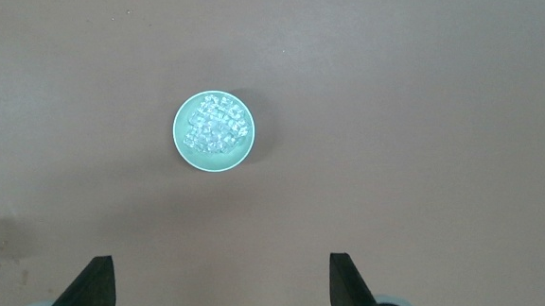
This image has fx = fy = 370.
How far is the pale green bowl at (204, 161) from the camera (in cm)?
60.8
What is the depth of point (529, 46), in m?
0.62
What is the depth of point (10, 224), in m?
0.68
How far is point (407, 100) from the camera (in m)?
0.64
